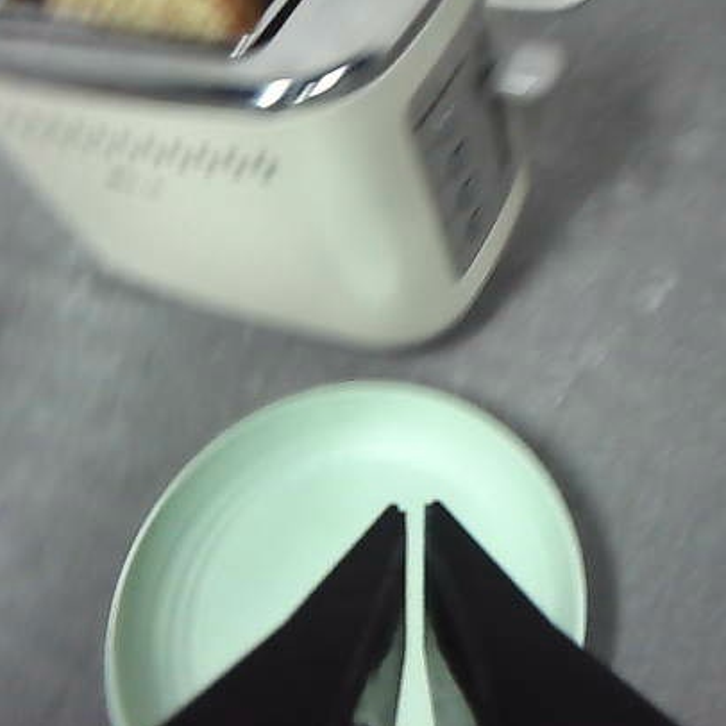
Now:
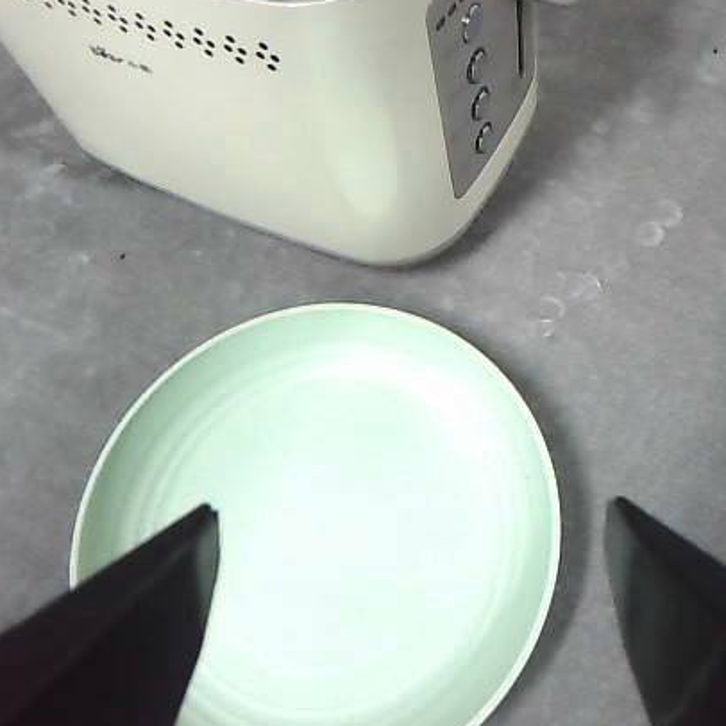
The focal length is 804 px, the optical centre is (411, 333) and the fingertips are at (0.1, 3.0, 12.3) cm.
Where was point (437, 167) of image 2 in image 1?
[434, 254]
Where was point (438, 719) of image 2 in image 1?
out of view
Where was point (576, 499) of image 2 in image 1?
[601, 559]
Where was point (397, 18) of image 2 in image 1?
[376, 127]
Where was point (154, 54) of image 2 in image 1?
[164, 179]
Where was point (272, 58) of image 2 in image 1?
[268, 172]
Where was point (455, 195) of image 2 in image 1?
[454, 278]
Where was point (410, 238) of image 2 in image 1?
[416, 321]
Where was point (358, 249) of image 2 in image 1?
[368, 335]
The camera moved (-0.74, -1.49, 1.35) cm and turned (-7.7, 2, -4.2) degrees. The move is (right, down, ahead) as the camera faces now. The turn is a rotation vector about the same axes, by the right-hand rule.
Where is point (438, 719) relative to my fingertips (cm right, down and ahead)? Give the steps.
In image 1: out of view, so can't triangulate
Depth by eye ≈ 29.5 cm
Right of the camera = (x - centre x) × depth / focal length = (438 - 411) × 29.5 / 804 = 1.0 cm
Down from the camera = (y - centre y) × depth / focal length = (719 - 333) × 29.5 / 804 = 14.2 cm
Offset = (right, down, depth) - fingertips = (1.0, 14.2, 29.5) - (0.1, 3.0, 12.3) = (0.9, 11.2, 17.2) cm
Between the fingers? no
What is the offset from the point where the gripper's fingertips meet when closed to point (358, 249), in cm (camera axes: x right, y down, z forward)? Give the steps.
In image 1: (368, 335)
Lens distortion: small
With the camera's turn undone = (368, 335) rotated by (7.7, -2, 4.2) degrees = (343, 222)
Disparity in y = 222 - 249 = -27 px
Pixels from centre = 222 - 333 = -111 px
Depth = (focal length × move down - pixels from centre × move ahead) / disparity = (804 × (-1.49) - (-111) × 1.35) / (-27) = (-1197.96 - (-149.85)) / (-27) = -1048.11 / (-27) = 38.8 cm
Right of the camera = (x - centre x) × depth / focal length = (358 - 411) × 38.8 / 804 = -2.6 cm
Down from the camera = (y - centre y) × depth / focal length = (249 - 333) × 38.8 / 804 = -4.1 cm
Offset = (right, down, depth) - fingertips = (-2.6, -4.1, 38.8) - (0.1, 3.0, 12.3) = (-2.7, -7.1, 26.5) cm
Between the fingers? no
